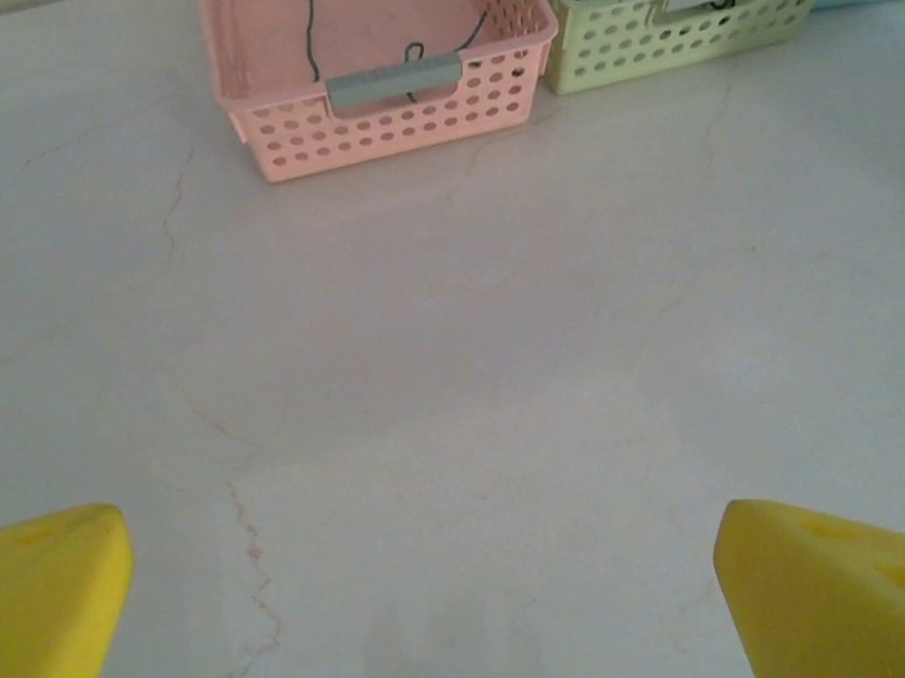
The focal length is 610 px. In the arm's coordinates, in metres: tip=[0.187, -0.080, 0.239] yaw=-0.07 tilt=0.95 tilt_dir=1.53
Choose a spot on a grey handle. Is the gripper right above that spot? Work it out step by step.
Grey handle: at (417, 76)
Going straight down, the gripper lands at: (445, 604)
Offset right in the picture ≈ -0.007 m
Offset up in the picture ≈ 0.269 m
Picture right, in the arm's axes = (cos(yaw), sin(yaw)) = (cos(-0.07), sin(-0.07)) = (0.998, -0.070)
Picture up, in the arm's axes = (-sin(yaw), cos(yaw)) = (0.070, 0.998)
Move = offset right × picture right + offset up × picture up = -0.007 × (0.998, -0.070) + 0.269 × (0.070, 0.998) = (0.012, 0.269) m
Goal = tip + move = (0.187, -0.080) + (0.012, 0.269) = (0.199, 0.189) m
Length of the move = √(0.012² + 0.269²) = 0.269 m
Lined up (within 0.02 m)? 0.269 ≥ 0.02, so no
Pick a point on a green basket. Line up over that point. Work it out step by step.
Green basket: at (652, 23)
Going straight down, the gripper lands at: (445, 604)
Offset right in the picture ≈ 0.146 m
Offset up in the picture ≈ 0.335 m
Picture right, in the arm's axes = (cos(yaw), sin(yaw)) = (cos(-0.07), sin(-0.07)) = (0.998, -0.070)
Picture up, in the arm's axes = (-sin(yaw), cos(yaw)) = (0.070, 0.998)
Move = offset right × picture right + offset up × picture up = 0.146 × (0.998, -0.070) + 0.335 × (0.070, 0.998) = (0.169, 0.324) m
Goal = tip + move = (0.187, -0.080) + (0.169, 0.324) = (0.356, 0.244) m
Length of the move = √(0.169² + 0.324²) = 0.365 m
Lined up before the move (within 0.02 m)? 0.365 ≥ 0.02, so no
